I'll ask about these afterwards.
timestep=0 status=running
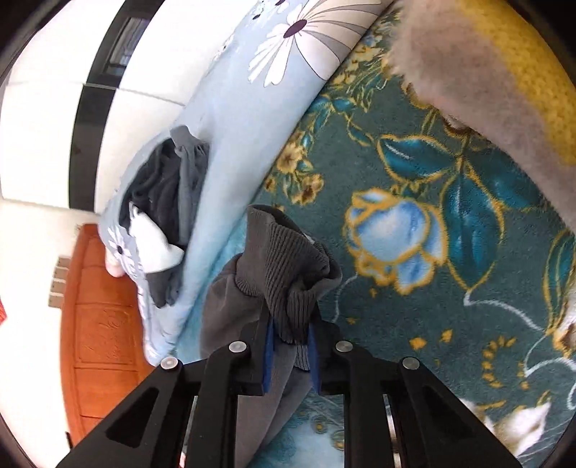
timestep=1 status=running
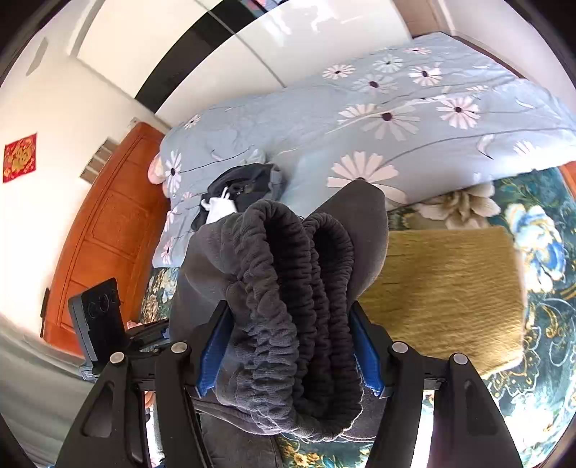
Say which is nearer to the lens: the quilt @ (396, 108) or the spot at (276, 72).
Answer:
The quilt @ (396, 108).
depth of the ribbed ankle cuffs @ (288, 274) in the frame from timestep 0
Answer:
4.3 in.
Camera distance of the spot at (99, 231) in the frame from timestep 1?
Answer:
39.0 in.
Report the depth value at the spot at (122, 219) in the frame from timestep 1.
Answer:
44.3 in.
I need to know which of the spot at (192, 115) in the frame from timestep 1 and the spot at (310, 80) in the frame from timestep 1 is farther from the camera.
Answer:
The spot at (192, 115) in the frame from timestep 1.
